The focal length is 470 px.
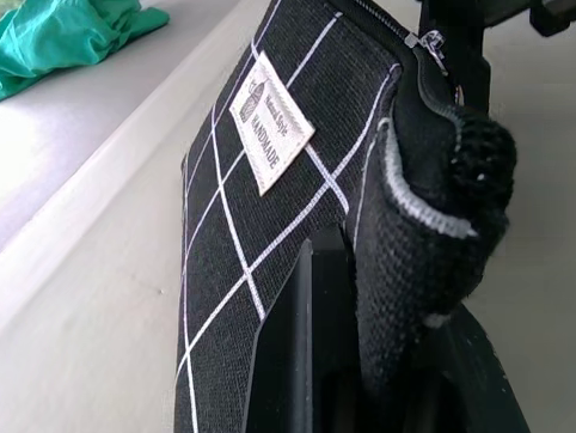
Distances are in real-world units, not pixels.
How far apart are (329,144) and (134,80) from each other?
0.370 meters

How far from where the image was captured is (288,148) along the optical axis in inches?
5.33

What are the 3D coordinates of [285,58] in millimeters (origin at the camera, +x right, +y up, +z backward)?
(-1, 52, -154)

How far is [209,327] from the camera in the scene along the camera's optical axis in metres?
0.148

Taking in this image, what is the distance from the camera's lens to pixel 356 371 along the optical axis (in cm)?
6.1

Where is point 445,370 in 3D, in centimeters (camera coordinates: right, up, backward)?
(2.0, -2.0, -5.9)

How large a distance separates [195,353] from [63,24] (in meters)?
0.469

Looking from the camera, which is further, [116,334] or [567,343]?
[116,334]

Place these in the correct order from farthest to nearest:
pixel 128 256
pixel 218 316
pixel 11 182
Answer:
1. pixel 11 182
2. pixel 128 256
3. pixel 218 316

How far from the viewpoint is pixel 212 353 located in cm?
14.3

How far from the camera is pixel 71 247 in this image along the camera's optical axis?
0.254 metres

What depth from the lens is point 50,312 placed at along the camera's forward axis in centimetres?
21.7

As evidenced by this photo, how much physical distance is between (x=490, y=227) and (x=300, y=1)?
0.419ft

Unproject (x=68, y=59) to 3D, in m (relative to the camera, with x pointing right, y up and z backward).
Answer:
(-0.236, 0.170, -0.517)

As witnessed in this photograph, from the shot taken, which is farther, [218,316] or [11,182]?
[11,182]

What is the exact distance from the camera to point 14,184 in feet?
1.119

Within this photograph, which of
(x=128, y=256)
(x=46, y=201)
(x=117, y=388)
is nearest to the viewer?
(x=117, y=388)

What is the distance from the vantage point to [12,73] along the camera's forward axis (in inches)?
20.96

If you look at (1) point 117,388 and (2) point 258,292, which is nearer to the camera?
(2) point 258,292

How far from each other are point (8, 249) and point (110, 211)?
64 millimetres

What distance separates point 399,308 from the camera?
5.5 cm

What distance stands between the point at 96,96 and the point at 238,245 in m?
0.359

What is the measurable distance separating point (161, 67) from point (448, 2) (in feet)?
1.105
